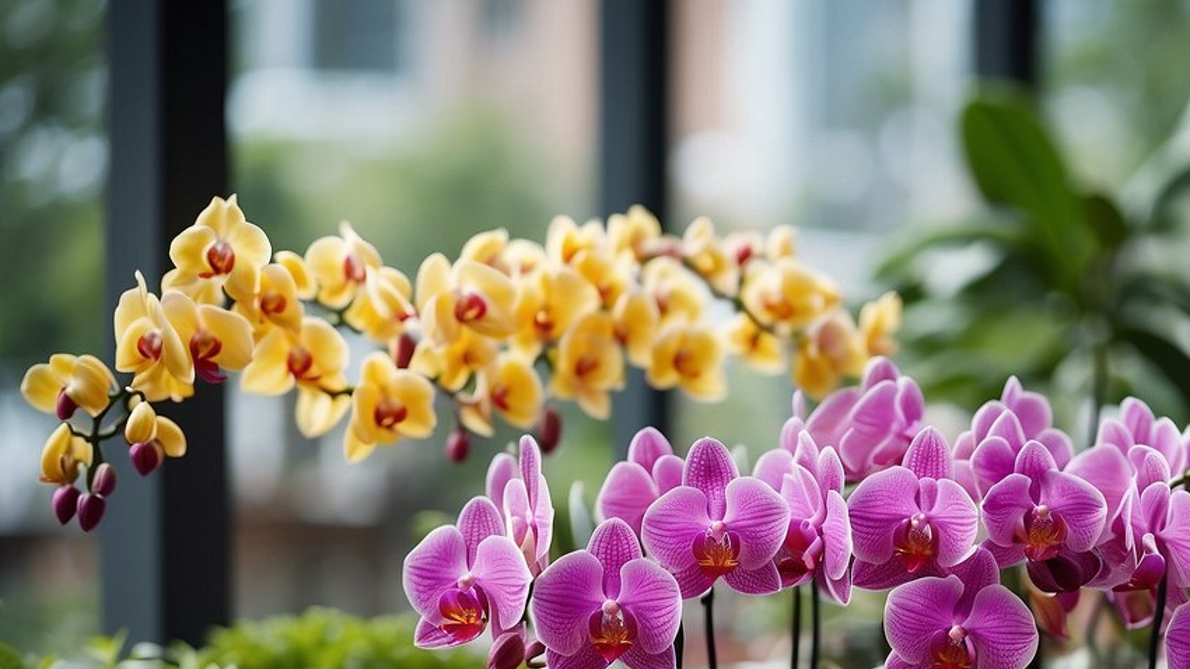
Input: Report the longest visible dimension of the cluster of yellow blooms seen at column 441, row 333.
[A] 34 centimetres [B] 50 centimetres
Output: B
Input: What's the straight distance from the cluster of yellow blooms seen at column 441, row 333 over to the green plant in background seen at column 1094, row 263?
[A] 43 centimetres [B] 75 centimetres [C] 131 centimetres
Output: C
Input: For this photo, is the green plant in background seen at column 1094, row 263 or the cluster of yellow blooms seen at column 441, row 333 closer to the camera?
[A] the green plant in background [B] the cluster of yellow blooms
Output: B
